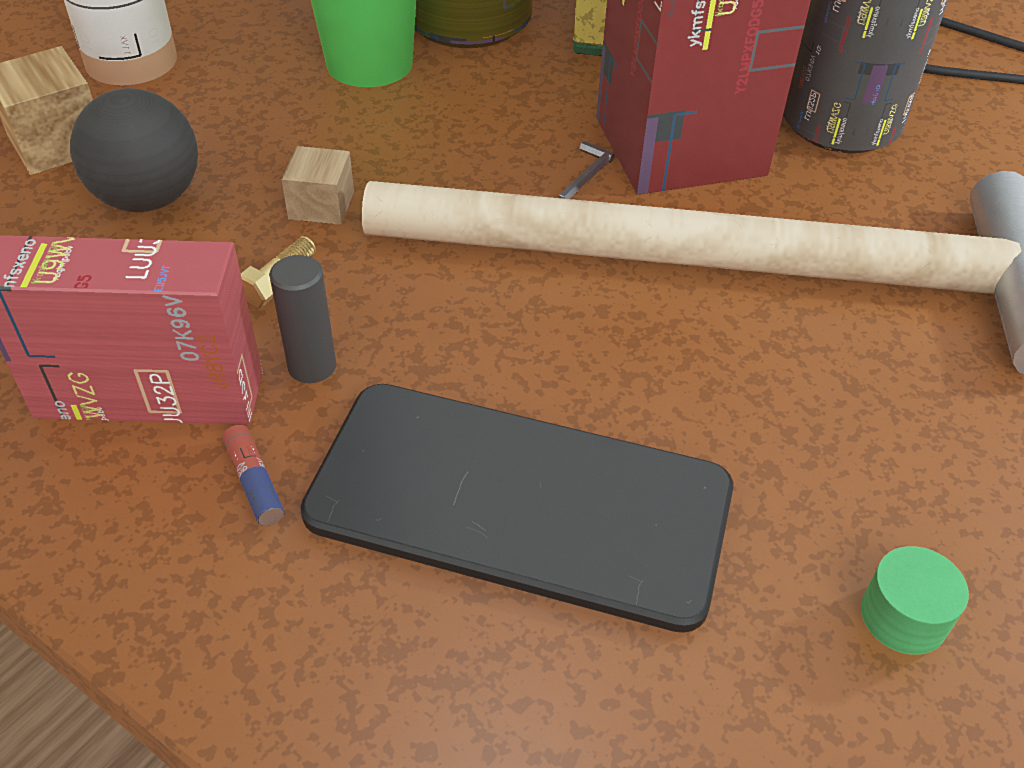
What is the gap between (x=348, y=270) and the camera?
19.32 inches

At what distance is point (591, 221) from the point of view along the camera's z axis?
481 millimetres

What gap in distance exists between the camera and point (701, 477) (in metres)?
0.404

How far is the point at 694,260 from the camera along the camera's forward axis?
0.485 metres

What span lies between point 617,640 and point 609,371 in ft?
0.414

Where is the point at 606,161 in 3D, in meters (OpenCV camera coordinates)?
(0.048, -0.114, 0.545)

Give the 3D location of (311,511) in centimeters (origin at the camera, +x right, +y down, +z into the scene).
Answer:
(-7.3, 4.7, 39.0)

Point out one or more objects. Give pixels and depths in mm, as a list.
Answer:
- phone (525,505): 394 mm
- ball (133,150): 475 mm

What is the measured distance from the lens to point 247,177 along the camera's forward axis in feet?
1.757

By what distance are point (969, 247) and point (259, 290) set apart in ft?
1.025

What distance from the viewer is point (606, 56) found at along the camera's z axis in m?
0.541

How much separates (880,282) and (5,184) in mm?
423

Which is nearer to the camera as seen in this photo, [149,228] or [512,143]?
[149,228]

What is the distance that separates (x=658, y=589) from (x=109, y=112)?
1.042 ft

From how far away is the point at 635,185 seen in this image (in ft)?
1.742

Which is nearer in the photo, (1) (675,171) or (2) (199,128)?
(1) (675,171)

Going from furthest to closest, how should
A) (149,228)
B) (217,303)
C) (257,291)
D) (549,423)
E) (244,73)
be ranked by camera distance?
(244,73), (149,228), (257,291), (549,423), (217,303)

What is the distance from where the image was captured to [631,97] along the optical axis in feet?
1.688
